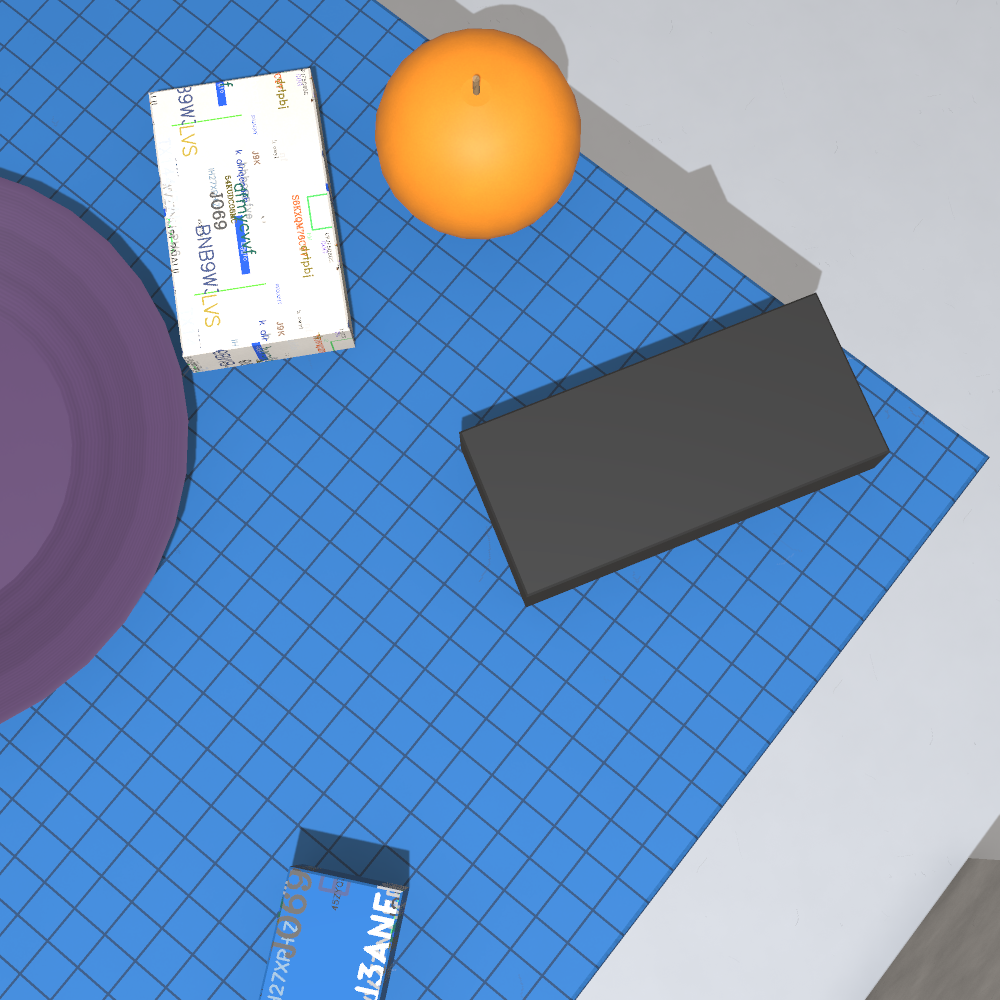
Prompt: How far off is the box located at x=250, y=221 from whoever took this picture?
1. 120.4 cm
2. 60.2 cm
3. 481.4 cm
4. 240.8 cm
Response: 2

Prompt: At what distance from the camera does the spot at pixel x=587, y=143 appear?
1. 153.8 cm
2. 325.0 cm
3. 72.8 cm
Response: 1

Prompt: How far apart, point to point, are the spot at pixel x=587, y=143 and the box located at x=250, y=221?
1. 98.2 cm
2. 214.3 cm
Response: 1

Prompt: What's the depth to the spot at pixel x=45, y=346?
1. 28.6 cm
2. 61.1 cm
Response: 2

Prompt: In this image, which is closer: the spot at pixel x=327, y=350 or the spot at pixel x=872, y=629?
1. the spot at pixel x=327, y=350
2. the spot at pixel x=872, y=629
Response: 1

Prompt: From this vantage point, how far off is the spot at pixel x=954, y=118?
1. 154.1 cm
2. 101.1 cm
Response: 1

